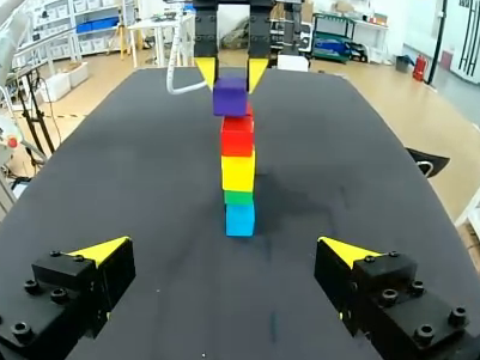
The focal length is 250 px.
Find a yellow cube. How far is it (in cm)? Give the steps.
Position in the image: (238, 170)
Edges: (222, 170), (254, 170)
Size in the image = 254 - 222 = 32 px
True size ~ 3.1 cm
Distance = focal length * true size / size in the image = 250 * 3.1 / 32 = 24.2 cm
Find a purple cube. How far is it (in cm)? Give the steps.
Position in the image: (230, 90)
Edges: (213, 97), (247, 97)
Size in the image = 247 - 213 = 34 px
True size ~ 3.1 cm
Distance = focal length * true size / size in the image = 250 * 3.1 / 34 = 22.8 cm
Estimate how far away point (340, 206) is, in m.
0.310
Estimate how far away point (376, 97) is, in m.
2.598
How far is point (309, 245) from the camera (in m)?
0.263
